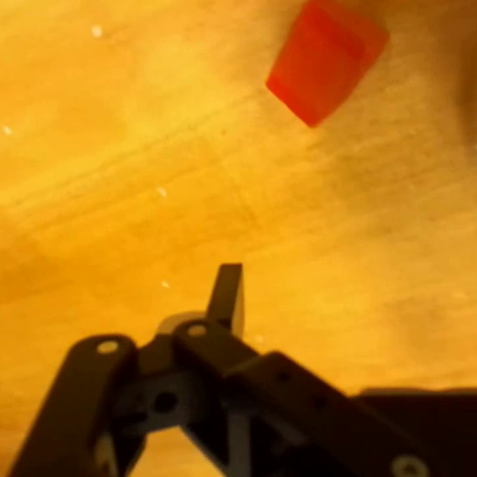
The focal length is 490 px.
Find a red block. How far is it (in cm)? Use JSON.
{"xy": [335, 44], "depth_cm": 18.4}
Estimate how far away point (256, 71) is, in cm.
22.9
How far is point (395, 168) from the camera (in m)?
0.250
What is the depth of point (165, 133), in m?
0.256
